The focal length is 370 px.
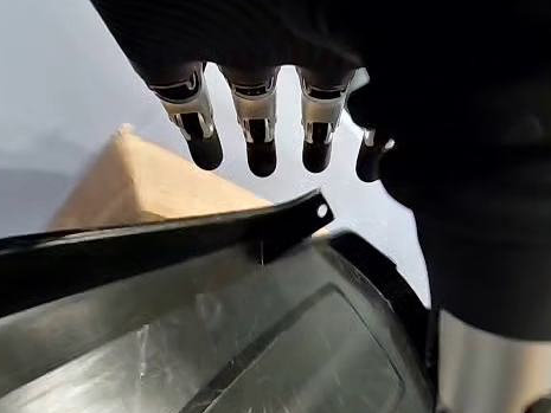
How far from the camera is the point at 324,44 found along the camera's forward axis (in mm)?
68

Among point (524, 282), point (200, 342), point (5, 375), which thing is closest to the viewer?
point (524, 282)

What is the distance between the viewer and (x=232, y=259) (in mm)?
175

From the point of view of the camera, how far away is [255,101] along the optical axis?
0.150 metres

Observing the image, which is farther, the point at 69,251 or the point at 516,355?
the point at 69,251

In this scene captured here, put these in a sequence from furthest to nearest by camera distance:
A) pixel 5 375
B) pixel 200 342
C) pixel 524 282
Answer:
pixel 200 342 > pixel 5 375 > pixel 524 282

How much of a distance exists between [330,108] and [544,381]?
0.384 feet

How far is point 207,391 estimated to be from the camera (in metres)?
0.126

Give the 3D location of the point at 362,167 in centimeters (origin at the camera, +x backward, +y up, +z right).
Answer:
(-17.0, 1.7, 3.9)

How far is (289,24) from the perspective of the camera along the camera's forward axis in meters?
0.069

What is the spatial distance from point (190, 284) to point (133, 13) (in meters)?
0.101

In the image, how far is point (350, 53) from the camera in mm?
65

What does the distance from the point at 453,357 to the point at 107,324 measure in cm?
10.6

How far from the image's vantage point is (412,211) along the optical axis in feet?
0.212

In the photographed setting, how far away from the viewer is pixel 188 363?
0.422ft

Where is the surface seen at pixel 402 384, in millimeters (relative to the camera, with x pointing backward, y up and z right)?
(-186, -94, 68)

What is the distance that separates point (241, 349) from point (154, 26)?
4.49 inches

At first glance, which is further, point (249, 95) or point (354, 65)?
point (249, 95)

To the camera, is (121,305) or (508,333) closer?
(508,333)

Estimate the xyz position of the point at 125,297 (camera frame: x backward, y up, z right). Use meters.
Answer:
(-0.131, -0.033, -0.054)

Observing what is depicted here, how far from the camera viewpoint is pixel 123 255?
5.05 inches

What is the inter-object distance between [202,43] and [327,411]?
0.142m
